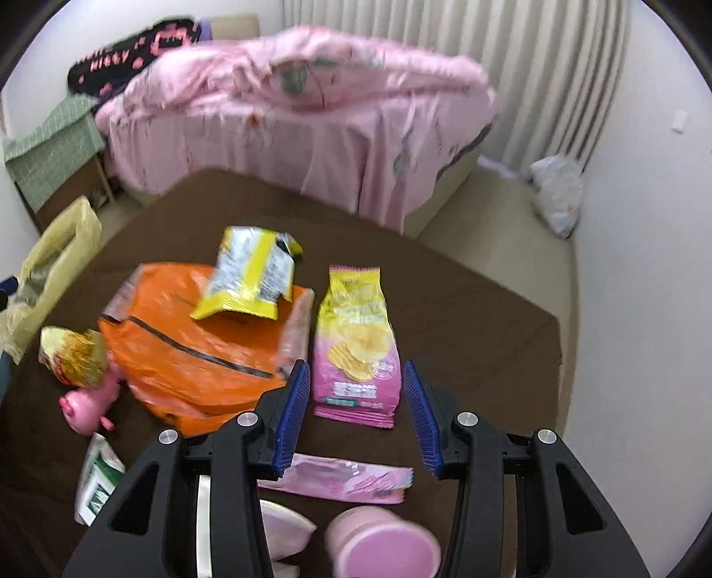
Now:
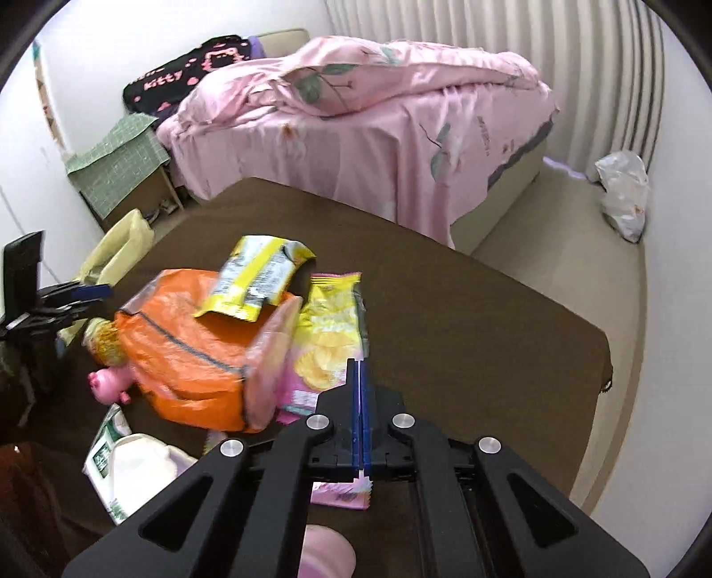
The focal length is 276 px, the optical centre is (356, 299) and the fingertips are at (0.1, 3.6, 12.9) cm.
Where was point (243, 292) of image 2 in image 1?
[257, 288]
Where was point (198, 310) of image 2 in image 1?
[199, 311]
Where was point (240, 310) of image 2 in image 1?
[257, 306]
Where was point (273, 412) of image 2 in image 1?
[307, 406]
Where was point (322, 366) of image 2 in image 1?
[359, 358]
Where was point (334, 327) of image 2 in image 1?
[361, 319]
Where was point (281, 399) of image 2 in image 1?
[316, 392]
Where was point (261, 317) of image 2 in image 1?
[281, 313]
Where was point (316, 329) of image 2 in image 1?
[341, 321]
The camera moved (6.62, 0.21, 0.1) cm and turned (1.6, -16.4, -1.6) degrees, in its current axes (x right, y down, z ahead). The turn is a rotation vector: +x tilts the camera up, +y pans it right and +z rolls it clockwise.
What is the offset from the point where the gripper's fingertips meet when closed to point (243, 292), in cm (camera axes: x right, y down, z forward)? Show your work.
Match in image 1: (257, 288)
Lens distortion: small
Corrected for the turn = (257, 288) rotated by (-1.6, 16.4, 1.6) degrees = (340, 295)
Shift in x = 340 - 243 = 97 px
Pixels from centre = 340 - 356 = -16 px
Depth = (focal length * move right - pixels from centre * move ahead) / shift = (276 * 6.62 - (-16) * 0.1) / 97 = (1827.12 - (-1.6)) / 97 = 1828.72 / 97 = 18.9 cm
Right of the camera: about -8.2 cm
Down from the camera: about -0.5 cm
From the fingertips = (right, down, depth) - fingertips = (-8.2, -0.5, 18.9) - (0.1, 3.6, 12.9) = (-8.3, -4.1, 6.0) cm
Would closing now pinch that exact spot? no
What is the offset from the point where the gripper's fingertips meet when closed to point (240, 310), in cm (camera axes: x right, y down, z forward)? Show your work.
Match in image 1: (257, 306)
Lens distortion: small
Corrected for the turn = (257, 306) rotated by (-1.6, 16.4, 1.6) degrees = (340, 312)
Shift in x = 340 - 240 = 100 px
Pixels from centre = 340 - 356 = -16 px
Depth = (focal length * move right - pixels from centre * move ahead) / shift = (276 * 6.62 - (-16) * 0.1) / 100 = (1827.12 - (-1.6)) / 100 = 1828.72 / 100 = 18.3 cm
Right of the camera: about -8.2 cm
Down from the camera: about 0.8 cm
From the fingertips = (right, down, depth) - fingertips = (-8.2, 0.8, 18.3) - (0.1, 3.6, 12.9) = (-8.3, -2.8, 5.4) cm
Would closing now pinch that exact spot? no
